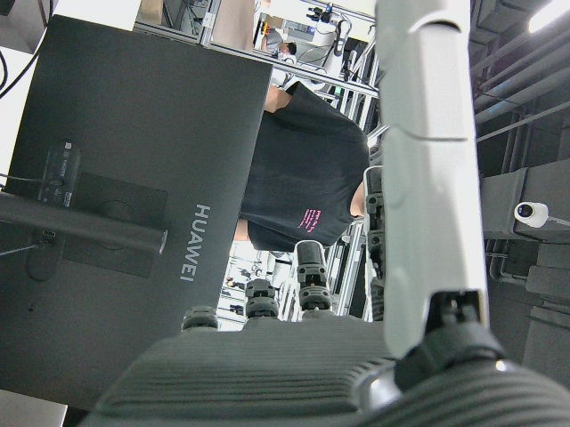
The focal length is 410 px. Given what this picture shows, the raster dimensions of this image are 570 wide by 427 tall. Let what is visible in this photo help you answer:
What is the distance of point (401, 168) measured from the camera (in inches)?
3.02

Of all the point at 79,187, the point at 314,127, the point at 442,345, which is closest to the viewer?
the point at 442,345

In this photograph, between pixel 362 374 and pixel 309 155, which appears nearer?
pixel 362 374

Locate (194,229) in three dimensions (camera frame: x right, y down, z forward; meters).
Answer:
(-0.124, 0.017, 0.560)

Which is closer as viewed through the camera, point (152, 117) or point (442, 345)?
point (442, 345)

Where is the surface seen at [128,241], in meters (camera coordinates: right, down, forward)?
(-0.185, 0.029, 0.485)

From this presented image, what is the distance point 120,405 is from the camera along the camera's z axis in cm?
7.2

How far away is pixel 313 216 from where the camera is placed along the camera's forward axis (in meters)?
1.351

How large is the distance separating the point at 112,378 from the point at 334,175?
923mm

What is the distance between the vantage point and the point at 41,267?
0.552 metres

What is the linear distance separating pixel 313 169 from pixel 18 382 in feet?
3.124

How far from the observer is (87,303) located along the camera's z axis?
55.7 cm

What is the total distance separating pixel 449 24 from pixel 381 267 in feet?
0.382

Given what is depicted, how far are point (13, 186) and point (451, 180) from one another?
0.622m

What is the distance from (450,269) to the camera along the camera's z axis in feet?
0.229

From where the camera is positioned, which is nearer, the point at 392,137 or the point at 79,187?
the point at 392,137

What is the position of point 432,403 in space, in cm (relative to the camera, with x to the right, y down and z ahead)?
(2.1, 2.7, 6.0)

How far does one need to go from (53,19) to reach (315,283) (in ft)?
1.874

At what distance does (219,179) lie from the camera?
1.842 ft

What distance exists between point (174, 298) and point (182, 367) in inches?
19.98

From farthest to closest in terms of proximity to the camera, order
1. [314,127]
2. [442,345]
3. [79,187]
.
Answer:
1. [314,127]
2. [79,187]
3. [442,345]

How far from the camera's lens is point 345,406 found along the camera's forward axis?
70mm

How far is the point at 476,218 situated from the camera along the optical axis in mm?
72
